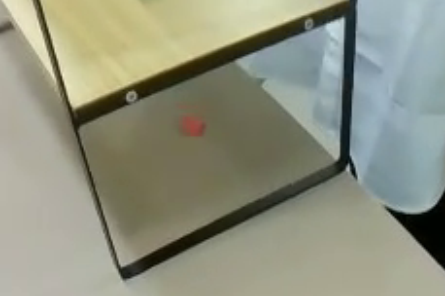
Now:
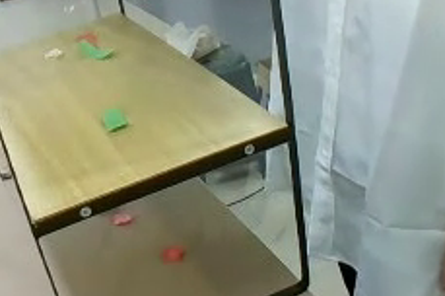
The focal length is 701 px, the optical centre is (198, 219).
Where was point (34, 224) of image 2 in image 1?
[73, 112]
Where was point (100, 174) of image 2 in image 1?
[142, 50]
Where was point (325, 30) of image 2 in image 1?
out of view
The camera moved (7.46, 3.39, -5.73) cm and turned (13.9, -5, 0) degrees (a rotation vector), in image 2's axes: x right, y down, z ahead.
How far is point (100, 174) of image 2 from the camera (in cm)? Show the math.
Same point in image 1: (142, 50)
Lens distortion: small
Without the rotation = (142, 50) rotated by (-13.9, 5, 0) degrees = (204, 224)
Shift in x = 204 − 100 = 104 px
Pixels from centre = 204 − 198 = 6 px
Depth = (focal length × move right − pixels from centre × move ahead) ÷ shift = (701 × 7.46 − 6 × (-5.73)) ÷ 104 = (5229.46 − (-34.38)) ÷ 104 = 5263.84 ÷ 104 = 50.6 cm
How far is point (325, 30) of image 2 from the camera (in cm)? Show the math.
Same point in image 1: out of view, so can't triangulate
Estimated depth ≈ 74.0 cm
